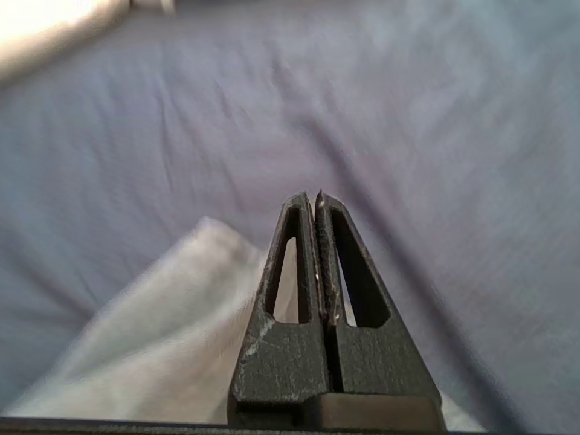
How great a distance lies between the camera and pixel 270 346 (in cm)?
7.9

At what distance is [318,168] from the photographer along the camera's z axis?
378mm

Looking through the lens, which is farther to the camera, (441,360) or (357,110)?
(357,110)

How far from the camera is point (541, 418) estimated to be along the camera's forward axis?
9.65 inches

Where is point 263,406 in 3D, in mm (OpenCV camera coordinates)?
(-5, 34, 69)

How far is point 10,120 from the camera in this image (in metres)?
0.46

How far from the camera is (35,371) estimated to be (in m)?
0.29

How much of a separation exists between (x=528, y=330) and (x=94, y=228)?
37.4 centimetres

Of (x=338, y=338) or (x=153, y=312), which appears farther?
(x=153, y=312)

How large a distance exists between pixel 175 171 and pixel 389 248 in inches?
8.84

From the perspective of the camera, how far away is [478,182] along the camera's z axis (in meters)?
0.35

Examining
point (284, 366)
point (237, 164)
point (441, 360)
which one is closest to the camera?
point (284, 366)

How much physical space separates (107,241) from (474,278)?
1.040 feet

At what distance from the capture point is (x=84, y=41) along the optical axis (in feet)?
1.75

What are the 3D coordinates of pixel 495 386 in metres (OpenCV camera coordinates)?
(0.135, 0.111, 0.258)

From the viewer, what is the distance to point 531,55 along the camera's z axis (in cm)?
43.0

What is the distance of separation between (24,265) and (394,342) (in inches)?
14.93
